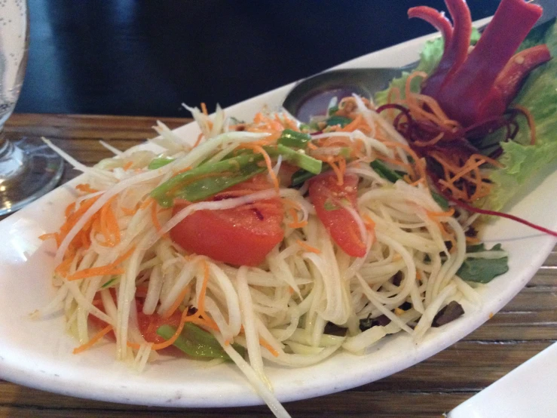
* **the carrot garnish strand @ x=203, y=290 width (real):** 0.002 metres
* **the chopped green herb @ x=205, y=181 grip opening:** 0.014 metres
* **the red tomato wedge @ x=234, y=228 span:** 0.049 metres
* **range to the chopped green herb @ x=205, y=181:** 0.279 metres
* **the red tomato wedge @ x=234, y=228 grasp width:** 0.033 metres
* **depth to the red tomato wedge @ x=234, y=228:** 0.269 metres
